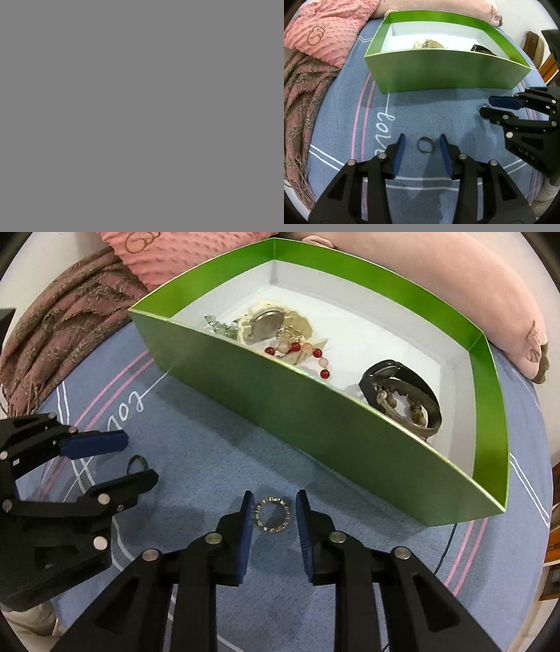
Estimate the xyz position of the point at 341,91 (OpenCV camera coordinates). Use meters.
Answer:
(-0.152, -0.035, 0.156)

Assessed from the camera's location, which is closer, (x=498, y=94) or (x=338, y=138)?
(x=338, y=138)

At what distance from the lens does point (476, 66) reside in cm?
11.8

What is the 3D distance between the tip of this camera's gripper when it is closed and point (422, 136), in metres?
0.002

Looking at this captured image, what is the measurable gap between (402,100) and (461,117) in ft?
0.287

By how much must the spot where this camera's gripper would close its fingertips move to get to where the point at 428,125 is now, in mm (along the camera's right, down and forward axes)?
(9, -15, 7)

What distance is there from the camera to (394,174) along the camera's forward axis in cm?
6.6

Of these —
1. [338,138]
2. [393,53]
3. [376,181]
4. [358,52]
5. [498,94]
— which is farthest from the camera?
[358,52]

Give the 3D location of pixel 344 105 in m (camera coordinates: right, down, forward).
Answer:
(-0.132, -0.008, 0.145)

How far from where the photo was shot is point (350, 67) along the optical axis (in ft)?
0.587

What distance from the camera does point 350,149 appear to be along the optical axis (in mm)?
117

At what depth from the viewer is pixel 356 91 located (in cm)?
15.6

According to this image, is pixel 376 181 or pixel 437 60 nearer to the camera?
pixel 376 181

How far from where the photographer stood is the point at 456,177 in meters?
0.064

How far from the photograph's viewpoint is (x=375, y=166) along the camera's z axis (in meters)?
0.065

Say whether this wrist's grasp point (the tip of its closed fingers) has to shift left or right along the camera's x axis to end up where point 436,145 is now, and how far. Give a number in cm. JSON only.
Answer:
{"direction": "right", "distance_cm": 1.9}

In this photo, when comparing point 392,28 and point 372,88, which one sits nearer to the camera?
point 372,88

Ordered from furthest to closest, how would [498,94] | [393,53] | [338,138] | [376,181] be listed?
[498,94] → [338,138] → [393,53] → [376,181]

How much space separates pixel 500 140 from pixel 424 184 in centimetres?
13.1

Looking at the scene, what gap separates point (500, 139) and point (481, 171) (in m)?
0.102

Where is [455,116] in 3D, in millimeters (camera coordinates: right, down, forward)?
(46, 9, 143)

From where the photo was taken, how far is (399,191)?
0.100 metres

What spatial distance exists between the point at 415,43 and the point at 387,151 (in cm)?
16.6

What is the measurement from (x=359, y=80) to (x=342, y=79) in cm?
4.8

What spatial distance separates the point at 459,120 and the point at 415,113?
6.1cm

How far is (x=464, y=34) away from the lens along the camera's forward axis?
0.783 ft

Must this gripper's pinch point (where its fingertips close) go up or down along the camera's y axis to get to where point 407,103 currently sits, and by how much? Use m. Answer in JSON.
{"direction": "up", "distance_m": 0.044}
